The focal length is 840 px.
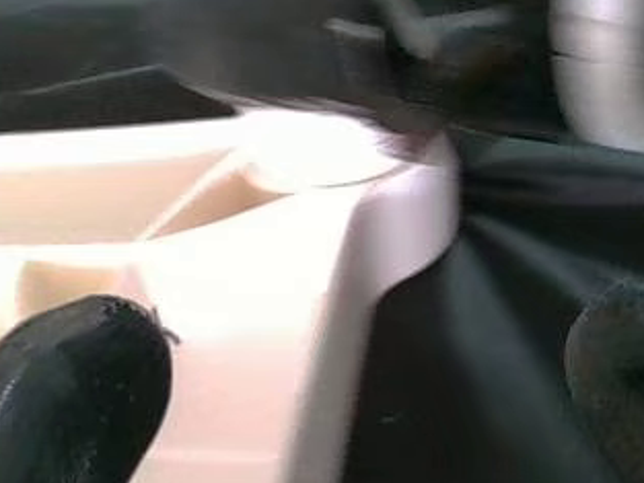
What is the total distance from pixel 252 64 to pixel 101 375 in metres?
0.091

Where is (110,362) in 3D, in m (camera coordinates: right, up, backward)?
(-0.021, -0.012, -0.082)

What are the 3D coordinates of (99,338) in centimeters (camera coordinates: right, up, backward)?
(-2.3, -1.0, -8.4)

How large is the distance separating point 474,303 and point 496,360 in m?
0.020

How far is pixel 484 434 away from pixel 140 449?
0.356 ft

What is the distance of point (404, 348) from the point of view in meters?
0.205

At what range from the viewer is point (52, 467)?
0.215 feet

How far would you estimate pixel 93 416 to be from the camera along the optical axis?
7.4 cm

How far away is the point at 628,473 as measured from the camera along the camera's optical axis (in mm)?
90

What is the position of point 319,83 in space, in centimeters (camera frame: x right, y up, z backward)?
(0.0, 2.9, -15.5)

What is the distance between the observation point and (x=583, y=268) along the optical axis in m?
0.216

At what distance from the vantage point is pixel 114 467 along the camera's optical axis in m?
0.080

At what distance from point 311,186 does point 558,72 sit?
0.243 ft

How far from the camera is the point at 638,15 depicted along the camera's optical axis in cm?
12.1

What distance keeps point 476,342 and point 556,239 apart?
0.044 metres

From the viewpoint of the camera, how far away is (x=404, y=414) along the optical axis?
0.189 metres

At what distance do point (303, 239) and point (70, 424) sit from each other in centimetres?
12.4

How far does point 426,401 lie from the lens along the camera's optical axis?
0.190 m
